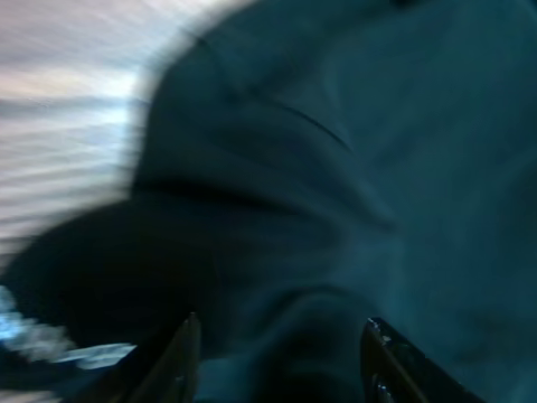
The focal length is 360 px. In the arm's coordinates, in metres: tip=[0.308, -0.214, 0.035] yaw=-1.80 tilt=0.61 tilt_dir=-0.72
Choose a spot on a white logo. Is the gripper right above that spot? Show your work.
White logo: pixel (37, 340)
Where the gripper would land: (244, 300)
Offset right in the picture ≈ -0.068 m
Offset up in the picture ≈ -0.010 m
Picture right, in the arm's axes = (cos(yaw), sin(yaw)) = (cos(-1.80), sin(-1.80)) = (-0.227, -0.974)
Picture up, in the arm's axes = (-sin(yaw), cos(yaw)) = (0.974, -0.227)
Move = offset right × picture right + offset up × picture up = -0.068 × (-0.227, -0.974) + (-0.010) × (0.974, -0.227) = (0.006, 0.069) m
Goal = tip + move = (0.308, -0.214) + (0.006, 0.069) = (0.314, -0.145) m
Length of the move = √(0.006² + 0.069²) = 0.069 m
Lined up (within 0.02 m)? 0.069 ≥ 0.02, so no
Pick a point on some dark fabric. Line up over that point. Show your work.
Dark fabric: pixel (387, 174)
Where the gripper would land: (244, 300)
Offset right in the picture ≈ 0.063 m
Offset up in the picture ≈ 0.052 m
Picture right, in the arm's axes = (cos(yaw), sin(yaw)) = (cos(-1.80), sin(-1.80)) = (-0.227, -0.974)
Picture up, in the arm's axes = (-sin(yaw), cos(yaw)) = (0.974, -0.227)
Move = offset right × picture right + offset up × picture up = 0.063 × (-0.227, -0.974) + 0.052 × (0.974, -0.227) = (0.036, -0.073) m
Goal = tip + move = (0.308, -0.214) + (0.036, -0.073) = (0.344, -0.287) m
Length of the move = √(0.036² + (-0.073)²) = 0.081 m
Lined up before moving (within 0.02 m)? 0.081 ≥ 0.02, so no
